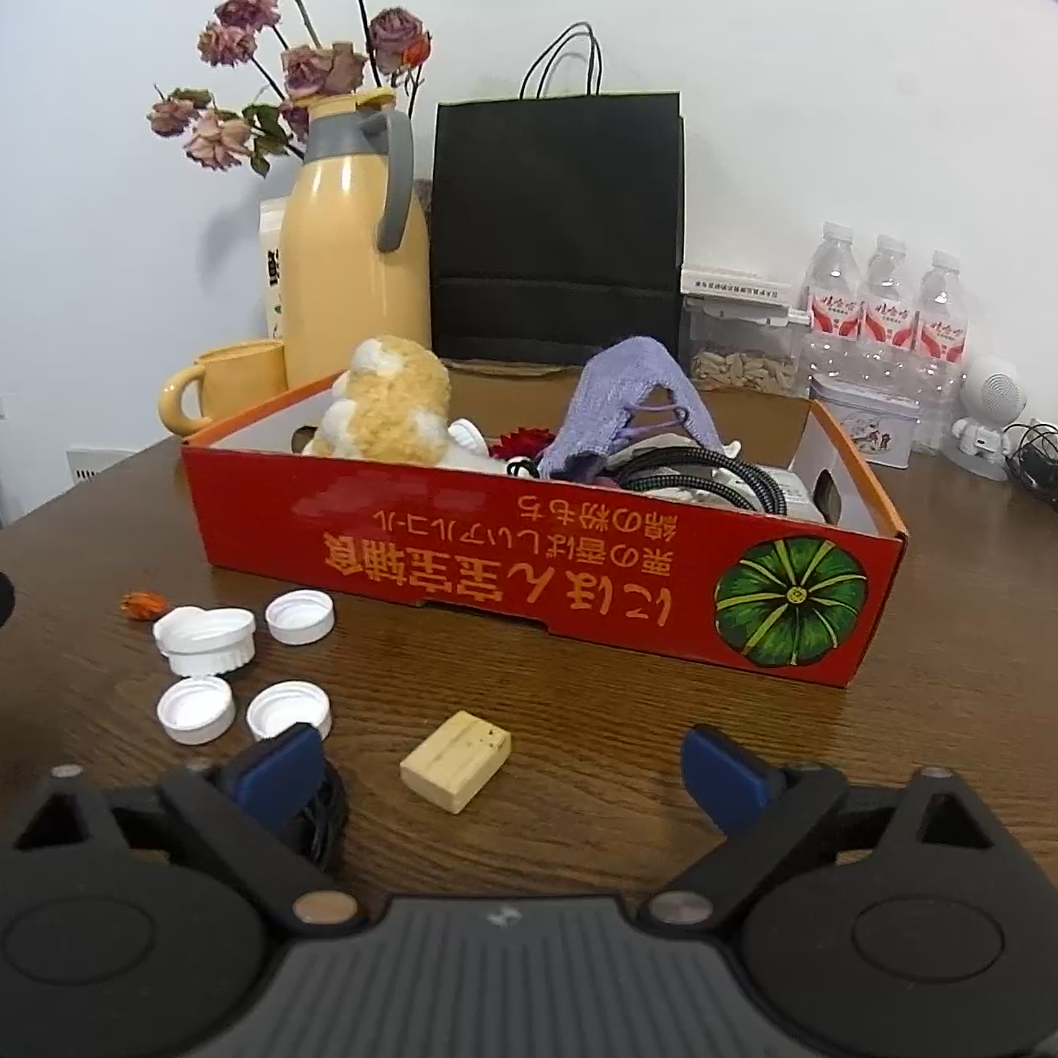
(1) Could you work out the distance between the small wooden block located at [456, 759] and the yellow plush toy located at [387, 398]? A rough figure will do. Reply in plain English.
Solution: distance from the small wooden block to the yellow plush toy is roughly 0.16 m
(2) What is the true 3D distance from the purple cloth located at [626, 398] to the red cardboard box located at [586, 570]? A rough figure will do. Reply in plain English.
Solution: The straight-line distance between the purple cloth and the red cardboard box is 0.07 m.
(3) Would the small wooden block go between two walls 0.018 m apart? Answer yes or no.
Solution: No.
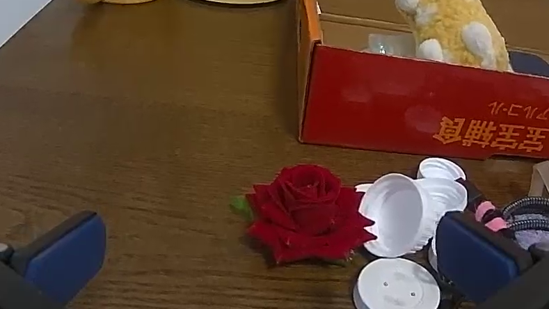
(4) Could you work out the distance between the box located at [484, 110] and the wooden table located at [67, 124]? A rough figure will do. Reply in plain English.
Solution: distance from the box to the wooden table is roughly 0.27 m
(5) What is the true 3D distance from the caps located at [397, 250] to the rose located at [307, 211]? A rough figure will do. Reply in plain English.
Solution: The straight-line distance between the caps and the rose is 0.05 m.
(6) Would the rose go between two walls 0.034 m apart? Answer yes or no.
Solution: No.
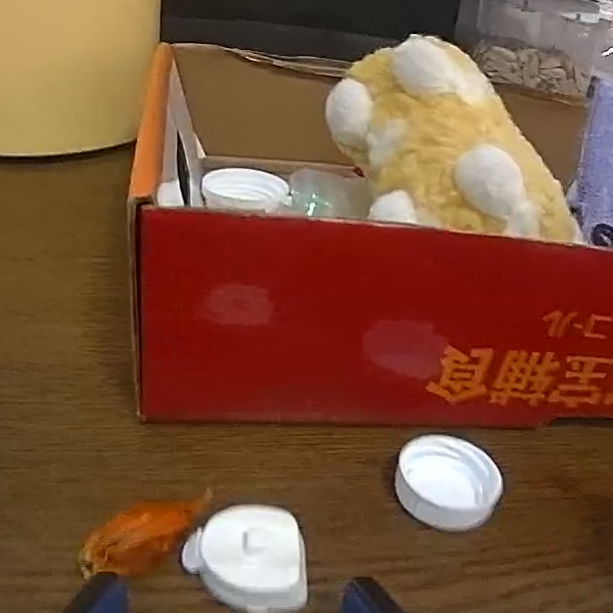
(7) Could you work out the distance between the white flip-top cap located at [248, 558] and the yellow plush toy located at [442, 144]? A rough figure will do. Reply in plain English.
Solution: distance from the white flip-top cap located at [248, 558] to the yellow plush toy is roughly 0.13 m
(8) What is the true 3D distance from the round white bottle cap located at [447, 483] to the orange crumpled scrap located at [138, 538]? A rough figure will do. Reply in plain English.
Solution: The straight-line distance between the round white bottle cap located at [447, 483] and the orange crumpled scrap is 0.09 m.
